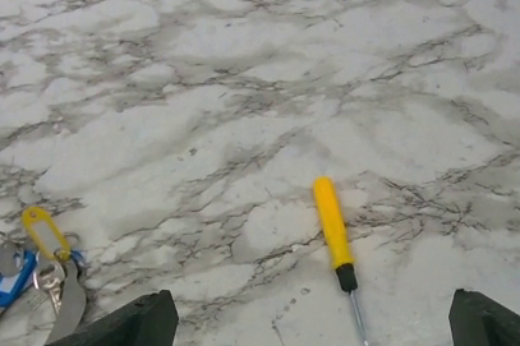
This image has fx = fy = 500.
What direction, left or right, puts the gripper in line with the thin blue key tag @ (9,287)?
left
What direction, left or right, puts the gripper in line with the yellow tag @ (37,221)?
left
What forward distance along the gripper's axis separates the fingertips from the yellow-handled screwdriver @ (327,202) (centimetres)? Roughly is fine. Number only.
20
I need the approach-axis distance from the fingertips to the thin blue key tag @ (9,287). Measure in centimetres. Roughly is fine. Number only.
15
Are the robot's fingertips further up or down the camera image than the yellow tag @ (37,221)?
down
